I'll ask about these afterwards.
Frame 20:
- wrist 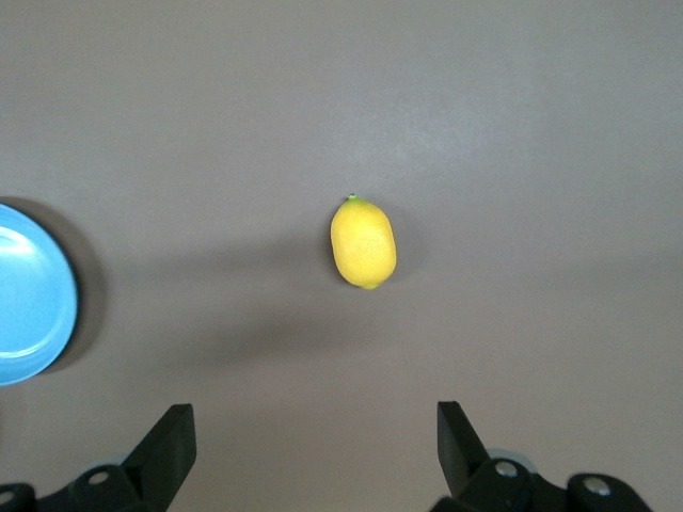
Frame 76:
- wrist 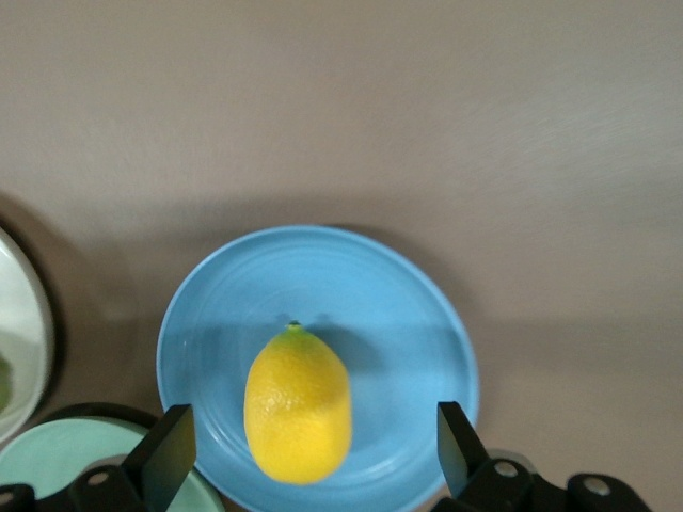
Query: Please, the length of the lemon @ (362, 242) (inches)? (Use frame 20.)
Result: 3.6 inches
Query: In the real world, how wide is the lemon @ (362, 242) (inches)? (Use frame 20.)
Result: 2.3 inches
